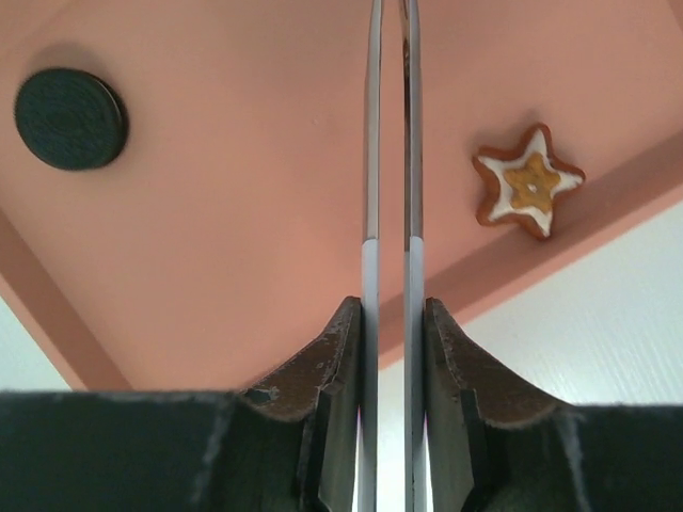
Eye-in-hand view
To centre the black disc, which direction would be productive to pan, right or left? left
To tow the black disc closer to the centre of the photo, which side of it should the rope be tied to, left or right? right
